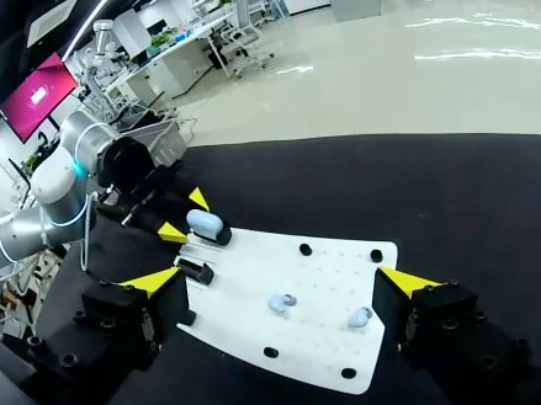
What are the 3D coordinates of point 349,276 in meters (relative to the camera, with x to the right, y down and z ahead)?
(0.080, 0.077, 0.253)

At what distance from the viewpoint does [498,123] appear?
1032 millimetres

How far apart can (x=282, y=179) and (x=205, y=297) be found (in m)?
0.203

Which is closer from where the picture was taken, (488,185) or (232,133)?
(488,185)

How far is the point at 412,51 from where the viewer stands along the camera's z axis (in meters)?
1.891

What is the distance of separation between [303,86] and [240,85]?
1.003 m

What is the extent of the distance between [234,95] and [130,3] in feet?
14.862

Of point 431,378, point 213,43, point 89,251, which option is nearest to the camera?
point 431,378

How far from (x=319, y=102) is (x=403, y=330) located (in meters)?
2.088

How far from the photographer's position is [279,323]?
25.4 cm

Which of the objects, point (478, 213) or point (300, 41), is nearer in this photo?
point (478, 213)

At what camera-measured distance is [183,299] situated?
10.1 cm

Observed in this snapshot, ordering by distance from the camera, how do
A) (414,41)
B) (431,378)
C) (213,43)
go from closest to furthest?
(431,378), (414,41), (213,43)

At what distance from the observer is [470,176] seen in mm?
249

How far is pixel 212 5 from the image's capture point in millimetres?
3805

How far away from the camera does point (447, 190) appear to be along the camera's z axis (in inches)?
10.11

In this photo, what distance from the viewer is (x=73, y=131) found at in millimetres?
330

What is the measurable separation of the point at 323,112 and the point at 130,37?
207.04 inches

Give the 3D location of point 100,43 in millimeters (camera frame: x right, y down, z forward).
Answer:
(-1762, -1536, 1843)

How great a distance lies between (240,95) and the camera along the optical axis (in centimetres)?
270.3

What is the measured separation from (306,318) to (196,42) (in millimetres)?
4543

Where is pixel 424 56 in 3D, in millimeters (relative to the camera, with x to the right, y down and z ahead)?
(1367, -1296, 1758)
